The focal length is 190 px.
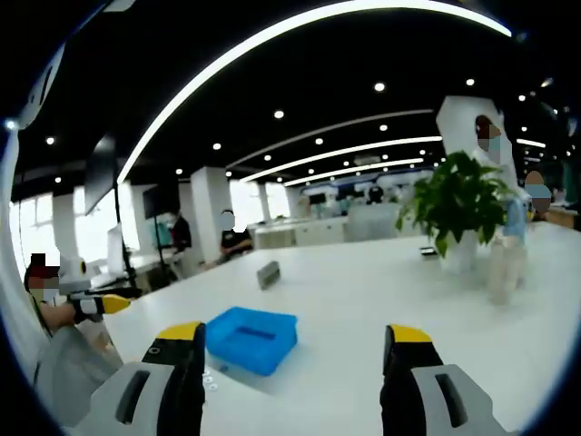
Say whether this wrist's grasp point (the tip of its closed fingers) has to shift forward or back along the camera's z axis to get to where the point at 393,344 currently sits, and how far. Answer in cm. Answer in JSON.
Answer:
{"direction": "back", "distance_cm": 2.9}

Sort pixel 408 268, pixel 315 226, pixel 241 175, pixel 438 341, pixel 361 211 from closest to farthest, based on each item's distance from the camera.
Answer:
pixel 438 341 → pixel 408 268 → pixel 361 211 → pixel 315 226 → pixel 241 175

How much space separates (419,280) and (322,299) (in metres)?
0.295

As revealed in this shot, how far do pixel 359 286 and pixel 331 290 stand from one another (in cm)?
8.2

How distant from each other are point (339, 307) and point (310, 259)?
463 mm

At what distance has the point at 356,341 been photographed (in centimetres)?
29.2

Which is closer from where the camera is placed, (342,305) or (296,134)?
(342,305)

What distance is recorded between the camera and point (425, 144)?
3562mm

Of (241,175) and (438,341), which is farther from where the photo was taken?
(241,175)

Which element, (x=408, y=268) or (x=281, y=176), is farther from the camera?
(x=281, y=176)

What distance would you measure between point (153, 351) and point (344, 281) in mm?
558

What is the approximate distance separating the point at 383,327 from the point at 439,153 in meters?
5.275

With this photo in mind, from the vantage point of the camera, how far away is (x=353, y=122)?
3.102 m

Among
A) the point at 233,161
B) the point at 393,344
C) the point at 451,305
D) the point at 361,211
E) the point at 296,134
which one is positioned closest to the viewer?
the point at 393,344

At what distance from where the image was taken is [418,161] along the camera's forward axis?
3856 millimetres

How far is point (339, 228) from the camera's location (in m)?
2.627

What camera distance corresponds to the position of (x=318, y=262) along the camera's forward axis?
0.829m

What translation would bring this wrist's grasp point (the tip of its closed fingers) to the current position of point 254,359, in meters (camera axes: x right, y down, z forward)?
(-0.060, 0.125, 0.111)

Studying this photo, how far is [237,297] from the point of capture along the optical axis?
545 mm

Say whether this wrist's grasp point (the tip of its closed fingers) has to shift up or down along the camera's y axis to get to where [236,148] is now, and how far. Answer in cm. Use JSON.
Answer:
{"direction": "up", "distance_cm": 186.1}

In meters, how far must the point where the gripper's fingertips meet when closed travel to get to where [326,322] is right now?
0.285

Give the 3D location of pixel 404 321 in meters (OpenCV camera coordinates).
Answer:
(0.222, 0.177, 0.310)

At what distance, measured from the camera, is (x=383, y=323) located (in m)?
0.322

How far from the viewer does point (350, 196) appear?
458.6 centimetres

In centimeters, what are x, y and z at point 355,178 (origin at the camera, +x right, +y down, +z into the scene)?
(154.7, -133.0, 449.3)

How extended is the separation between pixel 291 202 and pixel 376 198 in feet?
6.909

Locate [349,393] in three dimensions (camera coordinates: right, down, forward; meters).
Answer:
(0.075, 0.212, 0.179)
